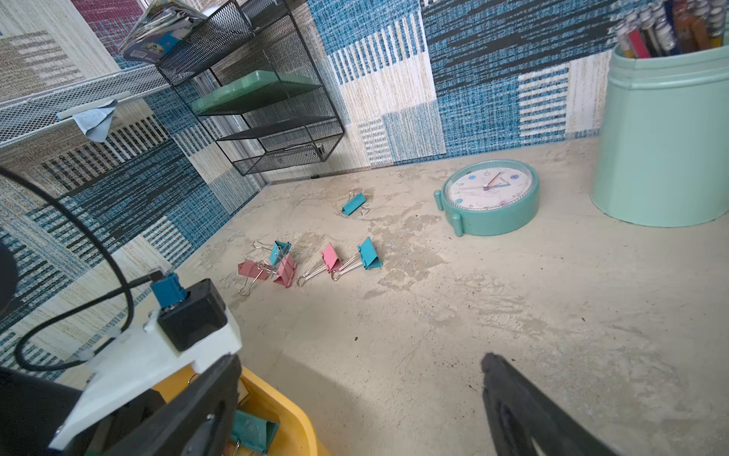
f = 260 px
Would a small rightward step of the gripper, as seen by the wrist camera, shrink its side-to-side gap to the teal clip @ <254, 431>?
Answer:
no
Asked to hand over the right-hand one of the two as seen in the picture, which would you give, the round teal clock @ <487, 198> or the teal clip @ <254, 431>?
Answer:
the round teal clock
If the image were mirrored left to right before planning, on which side, left or right, would the round teal clock @ <487, 198> appear?
Answer:
left
